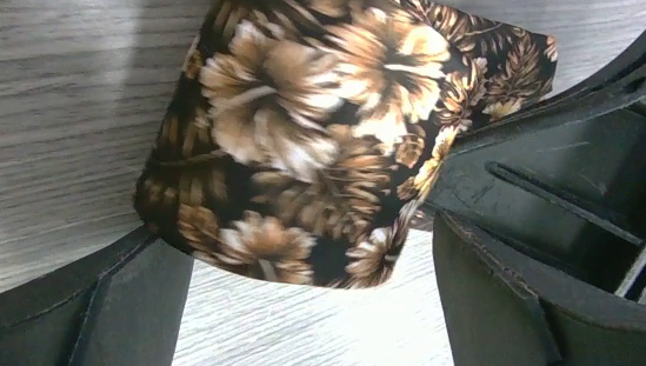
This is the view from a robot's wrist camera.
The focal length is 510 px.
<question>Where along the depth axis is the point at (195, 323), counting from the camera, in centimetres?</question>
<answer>Around 17.1 cm</answer>
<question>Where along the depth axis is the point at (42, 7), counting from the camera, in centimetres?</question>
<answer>Around 10.7 cm</answer>
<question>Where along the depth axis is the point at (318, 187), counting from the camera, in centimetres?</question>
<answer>Around 10.8 cm</answer>
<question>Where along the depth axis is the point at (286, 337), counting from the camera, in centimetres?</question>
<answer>Around 20.2 cm</answer>
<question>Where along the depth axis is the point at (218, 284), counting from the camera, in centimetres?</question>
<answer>Around 17.0 cm</answer>
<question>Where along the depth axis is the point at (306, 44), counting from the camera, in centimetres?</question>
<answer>Around 9.9 cm</answer>
